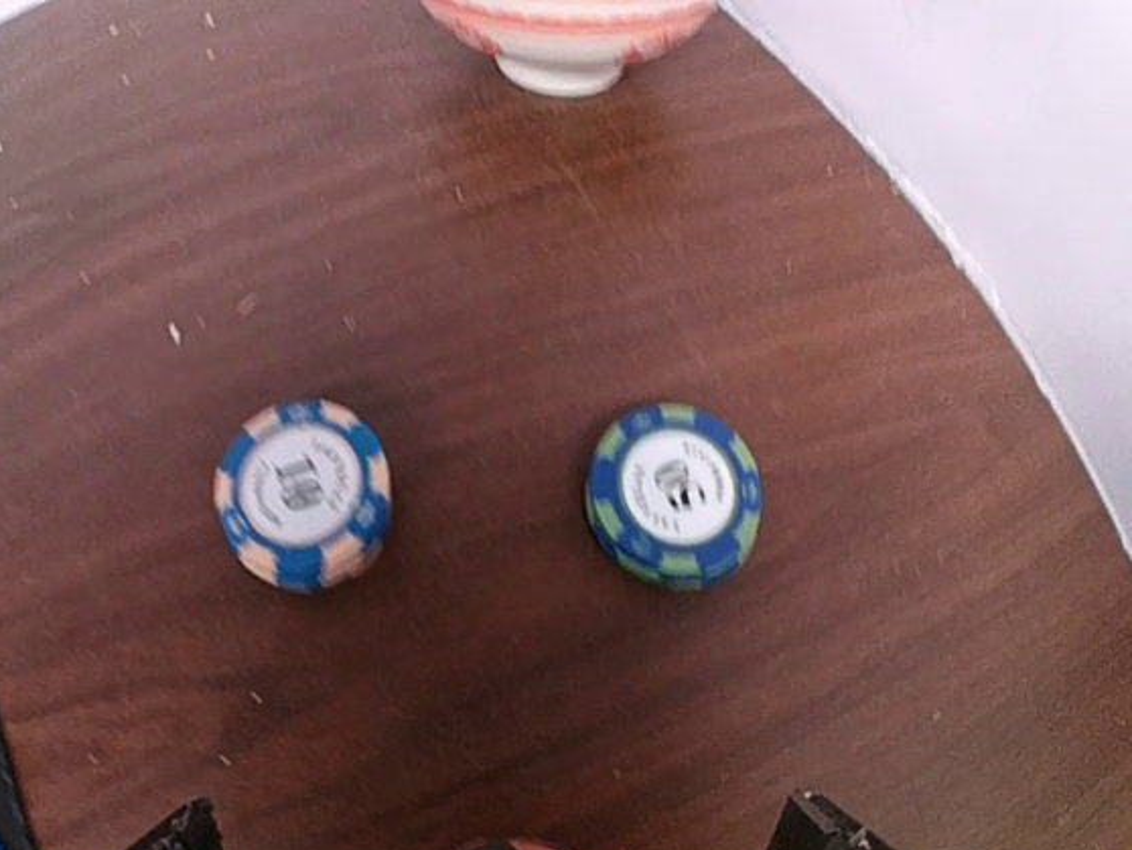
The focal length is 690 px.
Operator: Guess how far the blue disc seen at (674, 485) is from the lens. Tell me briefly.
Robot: Estimated at 14.9 cm.
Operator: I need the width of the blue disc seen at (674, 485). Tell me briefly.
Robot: About 4.0 cm.
